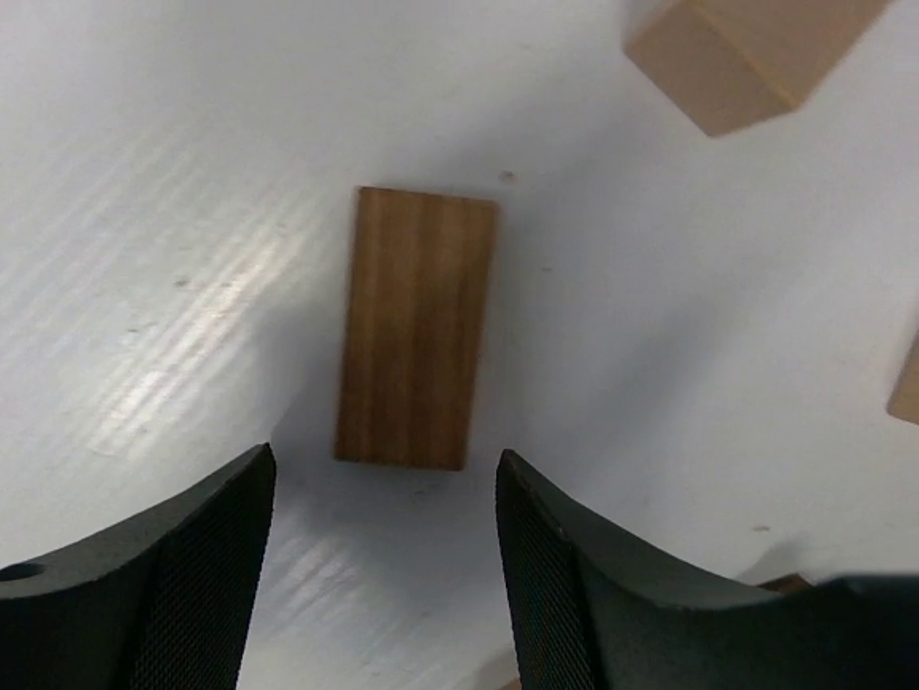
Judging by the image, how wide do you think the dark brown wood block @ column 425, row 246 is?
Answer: 2.9cm
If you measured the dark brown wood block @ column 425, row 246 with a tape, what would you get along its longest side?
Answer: 5.8cm
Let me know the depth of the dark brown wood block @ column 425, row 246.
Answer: 13.0cm
